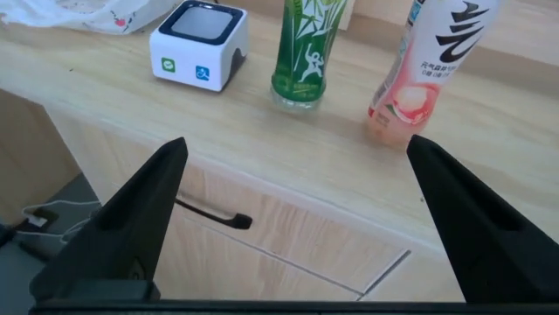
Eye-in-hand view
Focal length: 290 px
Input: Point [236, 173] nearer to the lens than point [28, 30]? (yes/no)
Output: yes
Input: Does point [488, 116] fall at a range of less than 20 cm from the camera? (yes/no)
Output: no
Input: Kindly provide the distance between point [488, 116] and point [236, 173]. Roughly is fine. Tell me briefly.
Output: My estimate is 39 cm.
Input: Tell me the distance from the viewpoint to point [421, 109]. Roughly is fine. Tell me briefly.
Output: 30 cm from the camera.
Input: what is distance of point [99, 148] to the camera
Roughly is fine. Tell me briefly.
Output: Its depth is about 38 cm.
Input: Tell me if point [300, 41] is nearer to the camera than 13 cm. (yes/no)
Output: no
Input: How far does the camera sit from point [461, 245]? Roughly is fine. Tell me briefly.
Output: I'd say 9 cm.
